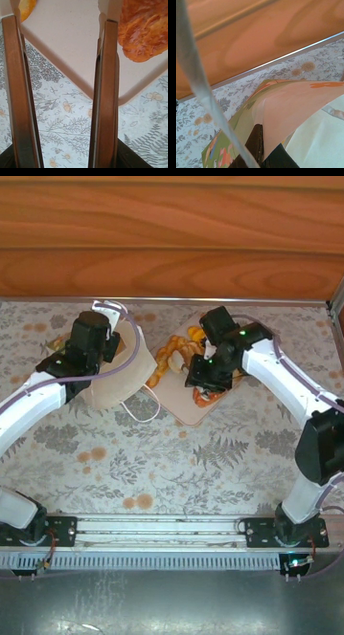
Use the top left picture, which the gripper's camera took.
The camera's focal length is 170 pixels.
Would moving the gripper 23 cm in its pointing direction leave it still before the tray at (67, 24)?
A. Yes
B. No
B. No
